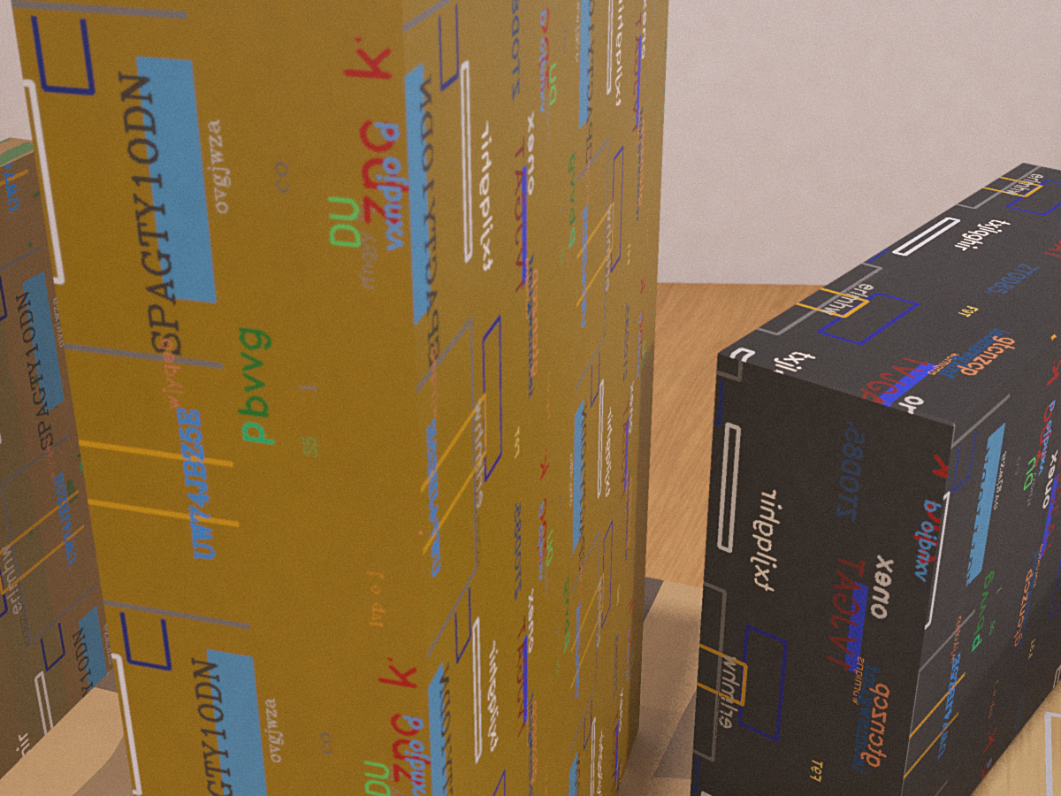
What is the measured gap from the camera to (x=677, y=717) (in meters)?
0.47

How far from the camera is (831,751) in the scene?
1.293ft

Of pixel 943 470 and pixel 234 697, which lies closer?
pixel 234 697

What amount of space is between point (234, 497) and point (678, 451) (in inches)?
80.70

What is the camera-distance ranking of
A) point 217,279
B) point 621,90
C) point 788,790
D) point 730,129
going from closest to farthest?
point 217,279 < point 621,90 < point 788,790 < point 730,129

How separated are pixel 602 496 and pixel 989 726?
0.15m

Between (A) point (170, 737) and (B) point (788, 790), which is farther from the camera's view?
(B) point (788, 790)

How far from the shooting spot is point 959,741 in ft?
1.36

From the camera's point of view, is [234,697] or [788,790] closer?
[234,697]

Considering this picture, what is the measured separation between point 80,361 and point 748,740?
246 millimetres

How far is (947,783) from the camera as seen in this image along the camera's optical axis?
416 mm

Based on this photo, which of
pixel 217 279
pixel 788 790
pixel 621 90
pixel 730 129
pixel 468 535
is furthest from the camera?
pixel 730 129

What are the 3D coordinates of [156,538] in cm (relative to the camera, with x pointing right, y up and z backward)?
(-5.9, -2.2, -23.8)

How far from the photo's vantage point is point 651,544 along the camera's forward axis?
2.03m

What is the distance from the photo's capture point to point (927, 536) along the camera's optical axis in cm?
35.1

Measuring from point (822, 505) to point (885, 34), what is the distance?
7.924ft

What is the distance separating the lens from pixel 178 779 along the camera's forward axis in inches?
10.25

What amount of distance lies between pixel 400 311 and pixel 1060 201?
32.2cm

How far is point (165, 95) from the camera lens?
20.3 cm

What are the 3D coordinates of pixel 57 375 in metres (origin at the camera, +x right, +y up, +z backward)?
(-0.187, 0.009, -0.596)

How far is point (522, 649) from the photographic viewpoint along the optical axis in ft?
0.98

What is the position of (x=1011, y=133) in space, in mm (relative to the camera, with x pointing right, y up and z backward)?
(861, 475, -2696)

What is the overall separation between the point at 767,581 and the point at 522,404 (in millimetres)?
138
